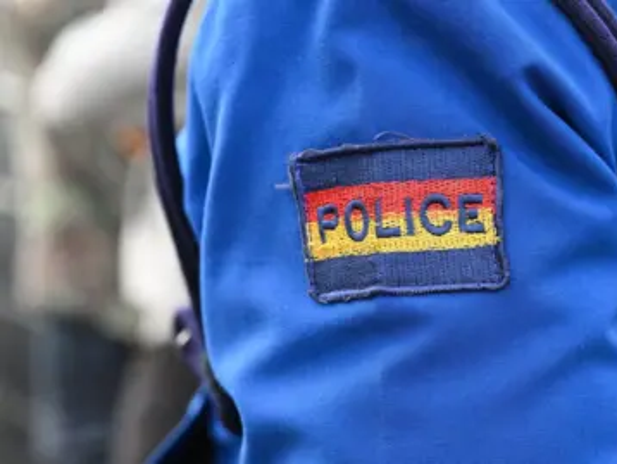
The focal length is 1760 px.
(1) The embroidered patch seen at 400,218 is how far from the point at 347,138 (centimeters)? Return JSON.
Solution: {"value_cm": 3.5}
(2) what's the real distance the point at 433,290 to the point at 464,111
Measure in centimeters. Return JSON.
Solution: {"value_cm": 6.8}
(3) How far is the point at 464,111 from me, looking through this camera (centimeters)? Return JSON.
Solution: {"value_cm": 65.3}
(4) Would you say the embroidered patch seen at 400,218 sits under 98 centimeters away from the camera? Return JSON.
Solution: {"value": true}
(5) What's the distance from my viewpoint to the point at 433,290 (centimeters)? Return JSON.
Solution: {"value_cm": 64.3}
(6) For this image, determine the depth of the point at 573,118. Measure in centimeters. Return JSON.
Solution: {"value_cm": 66.4}
(7) If I'm looking through this camera, how far away is the point at 347,138 (centimeters)? Return JSON.
Solution: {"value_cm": 65.1}
